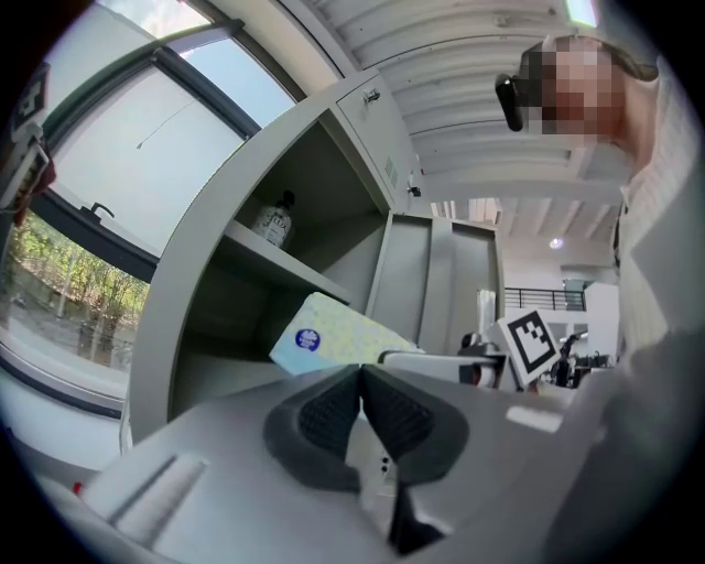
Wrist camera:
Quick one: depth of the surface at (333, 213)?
Roughly 41.9 centimeters
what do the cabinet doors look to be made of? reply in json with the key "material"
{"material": "metal"}
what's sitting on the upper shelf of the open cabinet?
a clear pump bottle
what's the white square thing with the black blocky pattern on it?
a fiducial marker tag
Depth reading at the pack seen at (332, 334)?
Roughly 14.2 centimeters
